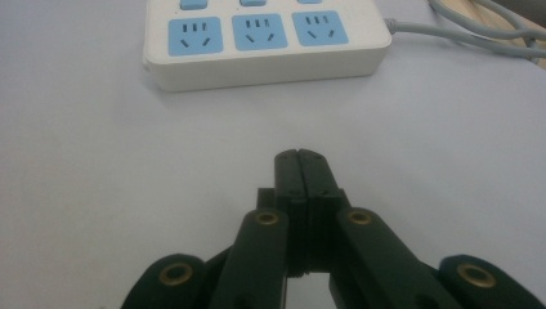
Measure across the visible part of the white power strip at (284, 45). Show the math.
Actual size ≈ 16.1 cm
Opposite edges: (144, 45), (388, 45)
Size in pixels = 388 - 144 = 244 px
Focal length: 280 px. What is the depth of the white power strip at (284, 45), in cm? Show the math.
Depth = focal length × actual size / size in pixels = 280 × 16.1 / 244 = 18.5 cm
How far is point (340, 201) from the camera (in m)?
0.079
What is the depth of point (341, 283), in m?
0.069
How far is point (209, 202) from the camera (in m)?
0.164
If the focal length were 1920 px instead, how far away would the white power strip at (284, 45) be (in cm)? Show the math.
Depth = focal length × actual size / size in pixels = 1920 × 16.1 / 244 = 126.7 cm
